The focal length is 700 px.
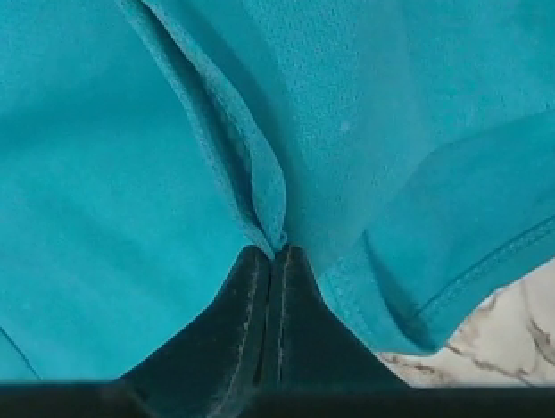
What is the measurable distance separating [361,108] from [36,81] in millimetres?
93

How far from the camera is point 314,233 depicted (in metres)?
0.182

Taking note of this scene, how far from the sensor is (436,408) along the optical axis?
0.034 meters

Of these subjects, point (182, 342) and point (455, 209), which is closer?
point (182, 342)

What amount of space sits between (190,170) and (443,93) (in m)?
0.079

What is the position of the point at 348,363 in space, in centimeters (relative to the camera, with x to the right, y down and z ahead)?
(0.9, 1.9, 8.6)

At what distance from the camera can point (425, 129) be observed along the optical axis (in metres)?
0.189

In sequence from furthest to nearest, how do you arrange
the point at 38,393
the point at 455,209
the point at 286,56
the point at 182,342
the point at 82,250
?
1. the point at 82,250
2. the point at 455,209
3. the point at 286,56
4. the point at 182,342
5. the point at 38,393

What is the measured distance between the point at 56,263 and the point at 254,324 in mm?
151

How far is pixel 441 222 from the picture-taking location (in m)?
0.209

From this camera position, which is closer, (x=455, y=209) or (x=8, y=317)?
(x=455, y=209)

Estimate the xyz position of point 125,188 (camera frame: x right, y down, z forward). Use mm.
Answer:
(-47, -7, 219)

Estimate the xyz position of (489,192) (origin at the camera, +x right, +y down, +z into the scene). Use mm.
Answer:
(62, -5, 203)

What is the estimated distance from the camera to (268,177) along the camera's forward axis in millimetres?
172

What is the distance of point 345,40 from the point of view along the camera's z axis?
0.165 meters

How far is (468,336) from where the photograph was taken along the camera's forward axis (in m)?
0.238

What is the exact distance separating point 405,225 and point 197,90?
0.076 metres

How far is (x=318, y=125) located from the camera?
17.2 centimetres

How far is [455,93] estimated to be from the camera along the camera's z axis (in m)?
0.184

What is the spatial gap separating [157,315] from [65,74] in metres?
0.089

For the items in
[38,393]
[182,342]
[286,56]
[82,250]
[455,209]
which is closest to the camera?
[38,393]

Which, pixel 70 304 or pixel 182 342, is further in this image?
pixel 70 304

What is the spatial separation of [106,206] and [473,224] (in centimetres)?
11.4
